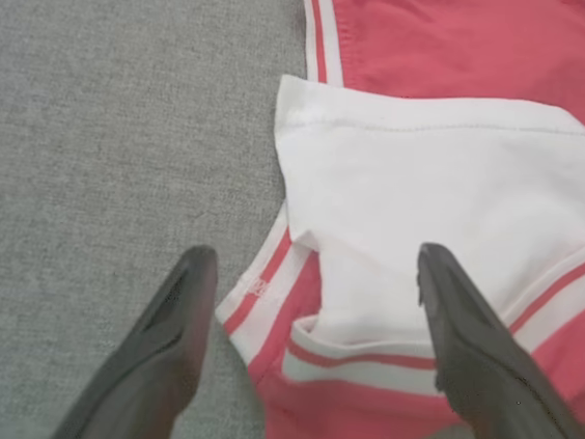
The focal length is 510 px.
Input: Let me know the depth of the surface at (227, 144). Give it in cm. Number only.
Output: 17
Input: Where along the depth axis is the surface at (465, 46), counting from the camera? Give it in cm. Number only.
Output: 22
Input: What is the depth value of the surface at (273, 107)? Give it in cm. Number only.
Output: 19
Input: How far back from the lens is the surface at (150, 207)? Give it in cm. Number only.
Output: 16
Input: Tell me the distance from the camera to the surface at (205, 202). Give it in cm. Number only.
Output: 16
Input: What's the z-distance of the surface at (7, 35) from the camera? Give it in cm. Number only.
Output: 17
